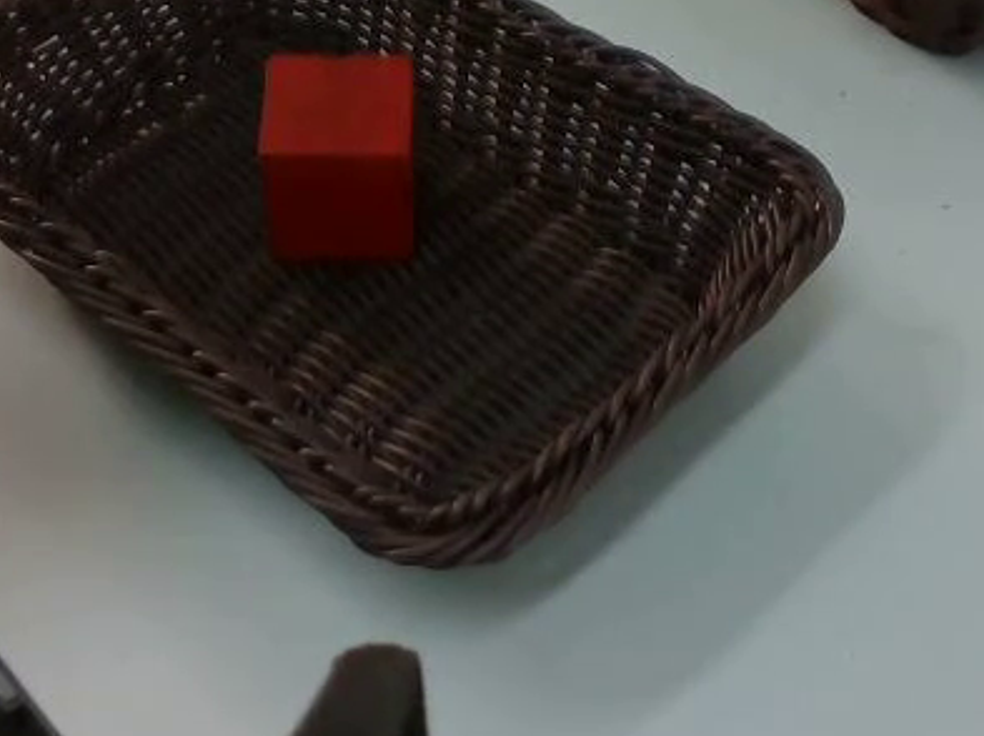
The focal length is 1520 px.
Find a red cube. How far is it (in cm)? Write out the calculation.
Pixel: (339, 113)
Edge pixels: (336, 58), (336, 259)
Span in the image = 259 - 58 = 201 px
Physical span ≈ 6.6 cm
Depth = focal length · physical span / span in the image = 1520 · 6.6 / 201 = 49.9 cm
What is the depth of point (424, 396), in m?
0.476
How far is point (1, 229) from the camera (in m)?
0.463
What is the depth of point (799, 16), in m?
0.622
